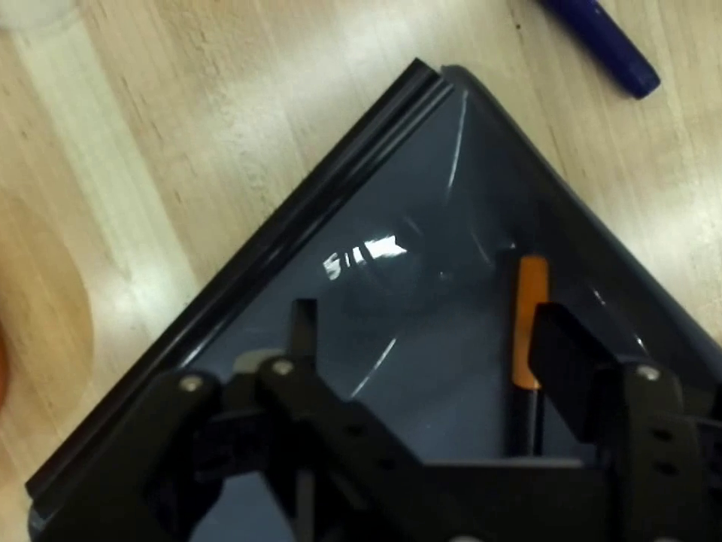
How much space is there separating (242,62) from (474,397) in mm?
141

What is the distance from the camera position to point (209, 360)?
20.1 cm

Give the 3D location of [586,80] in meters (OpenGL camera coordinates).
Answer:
(0.072, 0.061, -0.181)

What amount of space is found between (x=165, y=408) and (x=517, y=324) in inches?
4.97

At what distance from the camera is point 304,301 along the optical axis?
0.16 meters

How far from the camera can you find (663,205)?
7.38 inches

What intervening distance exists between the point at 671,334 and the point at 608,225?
0.138 ft

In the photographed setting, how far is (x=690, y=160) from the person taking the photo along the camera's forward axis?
184 mm

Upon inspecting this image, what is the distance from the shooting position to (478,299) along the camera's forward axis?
7.55 inches

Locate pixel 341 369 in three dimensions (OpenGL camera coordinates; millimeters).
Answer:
(-7, -36, -199)

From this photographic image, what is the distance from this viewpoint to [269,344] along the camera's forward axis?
19.9 cm

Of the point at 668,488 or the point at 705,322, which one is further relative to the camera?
the point at 705,322

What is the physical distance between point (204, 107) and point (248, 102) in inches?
0.63

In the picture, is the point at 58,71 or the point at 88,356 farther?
the point at 88,356

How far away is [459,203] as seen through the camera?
0.18m

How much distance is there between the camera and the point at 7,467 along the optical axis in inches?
8.82

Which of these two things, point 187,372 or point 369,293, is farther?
point 369,293

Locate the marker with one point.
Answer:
[525, 348]
